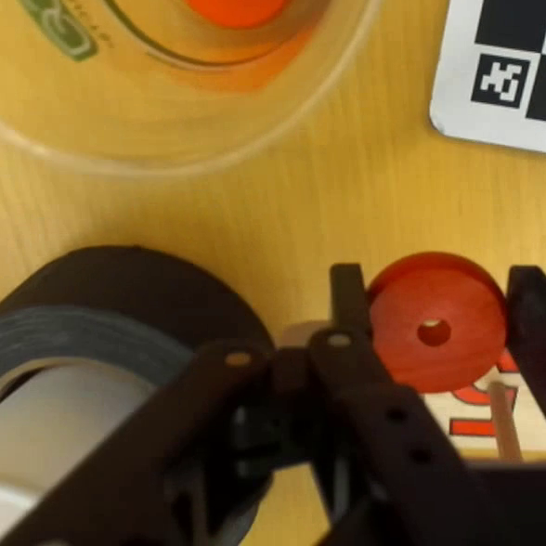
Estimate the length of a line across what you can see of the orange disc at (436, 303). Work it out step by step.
Physical size ≈ 3.5 cm
Edges: (432, 252), (444, 391)
Size in pixels = sqrt((444 - 432)^2 + (391 - 252)^2) = 140 px
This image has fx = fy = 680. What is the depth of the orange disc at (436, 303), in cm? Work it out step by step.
Distance from the camera = focal length * physical size / size in pixels = 680 * 3.5 / 140 = 17.0 cm
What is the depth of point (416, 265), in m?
0.162
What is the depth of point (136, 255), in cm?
24.6
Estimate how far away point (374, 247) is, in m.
0.244
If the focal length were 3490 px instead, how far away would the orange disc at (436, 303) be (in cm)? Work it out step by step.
Distance from the camera = focal length * physical size / size in pixels = 3490 * 3.5 / 140 = 87.2 cm
